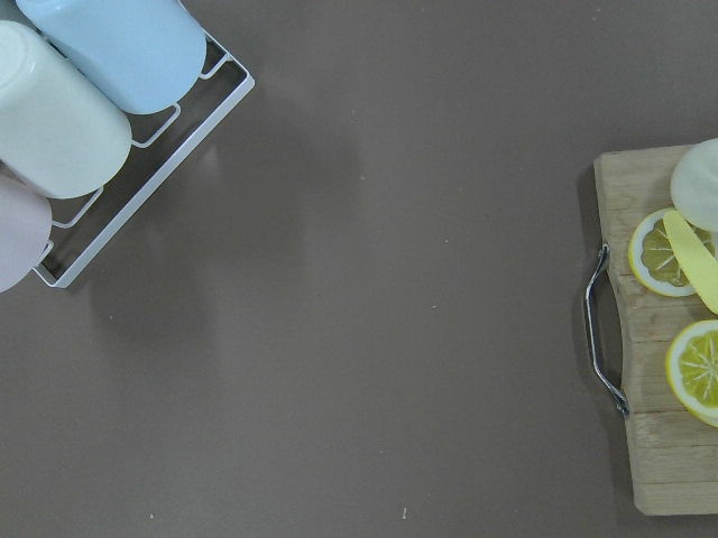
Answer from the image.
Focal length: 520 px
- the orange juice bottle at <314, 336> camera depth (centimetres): Orange juice bottle not found.
- the cup rack at <158, 193> depth value (centimetres): 41
